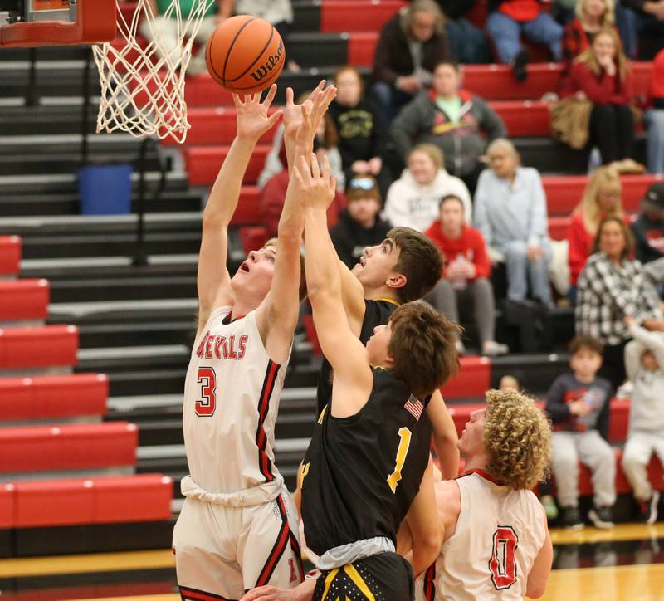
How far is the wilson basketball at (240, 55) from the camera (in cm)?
886.2
